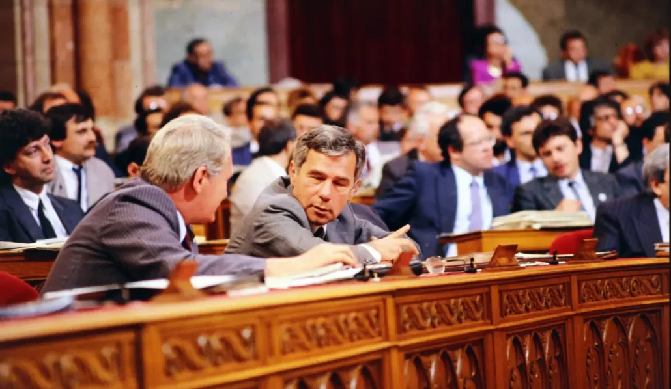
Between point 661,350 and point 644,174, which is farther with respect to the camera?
point 644,174

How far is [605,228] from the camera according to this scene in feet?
26.4

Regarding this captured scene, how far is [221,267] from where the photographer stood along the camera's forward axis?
15.1ft

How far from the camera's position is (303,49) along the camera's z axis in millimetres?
22933

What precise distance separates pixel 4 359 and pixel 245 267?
5.76 ft

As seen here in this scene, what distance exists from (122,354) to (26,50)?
1392cm

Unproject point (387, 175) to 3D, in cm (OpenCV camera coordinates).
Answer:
(37, -13, 1140)

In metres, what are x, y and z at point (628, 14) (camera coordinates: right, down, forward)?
(4.17, -2.56, 23.22)

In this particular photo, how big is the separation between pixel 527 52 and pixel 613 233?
47.9 feet

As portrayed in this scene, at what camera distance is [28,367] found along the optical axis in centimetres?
289

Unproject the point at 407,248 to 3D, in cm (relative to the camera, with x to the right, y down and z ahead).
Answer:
(24, 18, 553)

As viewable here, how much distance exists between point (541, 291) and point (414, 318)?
1.07 m

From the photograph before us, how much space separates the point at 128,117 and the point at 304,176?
1126cm

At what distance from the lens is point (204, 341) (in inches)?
136

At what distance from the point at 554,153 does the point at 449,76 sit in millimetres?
12994

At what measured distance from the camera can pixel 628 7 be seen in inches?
914

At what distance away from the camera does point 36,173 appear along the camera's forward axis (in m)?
8.58

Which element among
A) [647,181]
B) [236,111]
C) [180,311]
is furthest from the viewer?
[236,111]

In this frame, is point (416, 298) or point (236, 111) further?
point (236, 111)

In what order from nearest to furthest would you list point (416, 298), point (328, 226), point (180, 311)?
point (180, 311), point (416, 298), point (328, 226)

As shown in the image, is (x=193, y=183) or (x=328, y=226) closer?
(x=193, y=183)

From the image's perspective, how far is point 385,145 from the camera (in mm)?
14880

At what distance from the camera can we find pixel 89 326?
3.02 m
